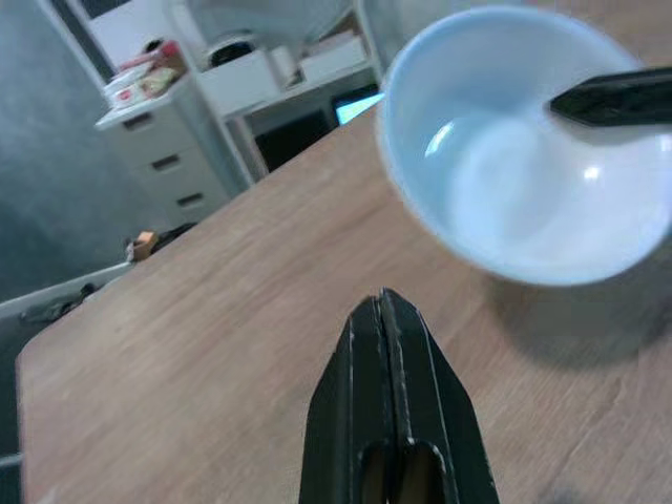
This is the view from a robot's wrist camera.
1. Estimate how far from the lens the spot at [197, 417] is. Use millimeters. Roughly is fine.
288 millimeters
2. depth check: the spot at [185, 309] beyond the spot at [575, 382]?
yes
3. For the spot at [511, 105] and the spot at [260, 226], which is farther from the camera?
the spot at [260, 226]
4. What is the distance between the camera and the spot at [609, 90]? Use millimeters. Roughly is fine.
207 millimeters
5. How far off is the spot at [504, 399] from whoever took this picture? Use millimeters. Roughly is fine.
218 millimeters
